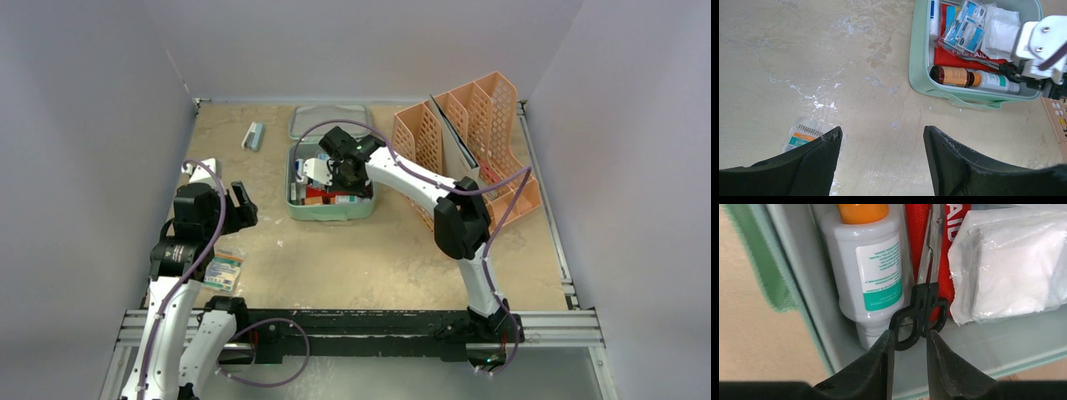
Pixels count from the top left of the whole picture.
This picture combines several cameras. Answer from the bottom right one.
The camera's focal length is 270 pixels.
I need to know whether the scissors at x=921, y=311 is less than 4 inches from the hand's fingertips.
Answer: Yes.
Determine the axial distance between the fingertips and the gauze pack at x=1016, y=268. Report lengths in inches.
Answer: Around 2 inches.
How far does the white bottle at x=872, y=277 sit to either side of the jaws (inches)?
Answer: Left: 1 inch.
pointing line of jaws within 1.6 inches of the gauze pack at x=1016, y=268
Answer: No.
Ignoring left-right and up-down, how far ahead of the fingers along the approach axis is the white bottle at x=872, y=277 (inches)?
Answer: Around 1 inch.
Suppose you drive the end effector forward by 2 inches. Would you still come up short of the red pouch at x=912, y=215?
Answer: Yes.
